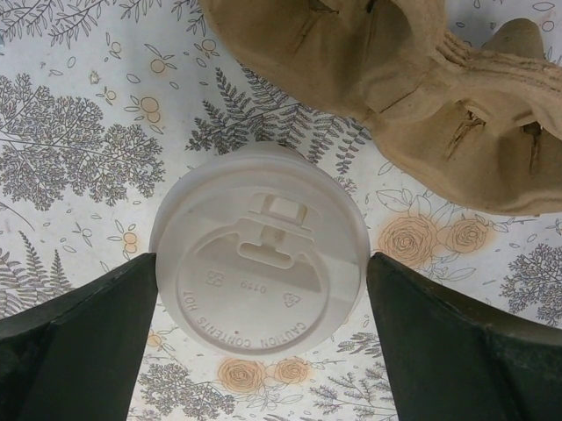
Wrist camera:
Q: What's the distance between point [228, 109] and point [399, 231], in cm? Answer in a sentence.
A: The real-world distance between point [228, 109] and point [399, 231] is approximately 14.3 cm.
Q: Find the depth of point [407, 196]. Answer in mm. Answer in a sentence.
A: Relative to the camera, point [407, 196] sits at a depth of 258 mm.
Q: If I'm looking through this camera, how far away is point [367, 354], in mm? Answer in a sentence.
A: The depth of point [367, 354] is 306 mm.
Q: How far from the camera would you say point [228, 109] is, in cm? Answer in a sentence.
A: The estimated depth of point [228, 109] from the camera is 23.8 cm.
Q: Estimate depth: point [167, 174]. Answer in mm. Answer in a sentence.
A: Measured from the camera, point [167, 174] is 252 mm away.
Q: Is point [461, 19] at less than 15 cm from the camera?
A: No.
